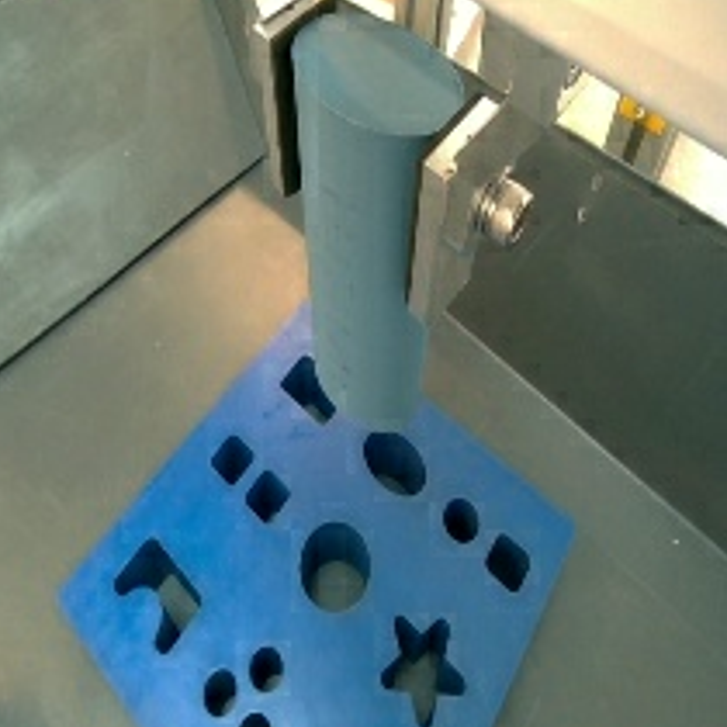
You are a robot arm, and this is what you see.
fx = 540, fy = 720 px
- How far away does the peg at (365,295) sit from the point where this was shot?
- 0.138 metres
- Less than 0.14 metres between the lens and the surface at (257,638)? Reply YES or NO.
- NO
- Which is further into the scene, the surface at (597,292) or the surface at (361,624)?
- the surface at (597,292)
